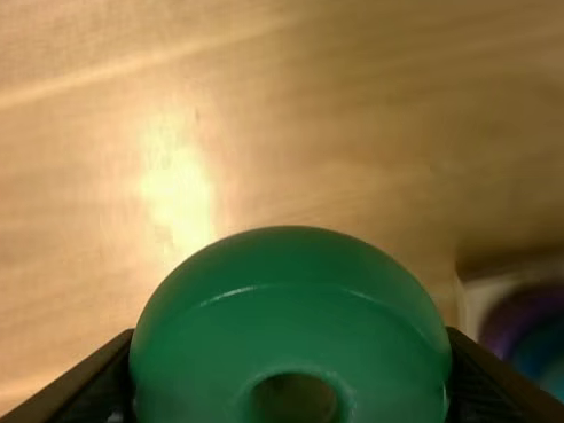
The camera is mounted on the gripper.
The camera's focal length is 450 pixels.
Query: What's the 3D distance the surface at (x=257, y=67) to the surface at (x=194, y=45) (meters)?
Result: 0.031 m
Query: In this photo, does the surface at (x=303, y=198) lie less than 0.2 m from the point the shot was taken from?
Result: no
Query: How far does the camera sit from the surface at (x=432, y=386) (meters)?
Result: 0.074 m
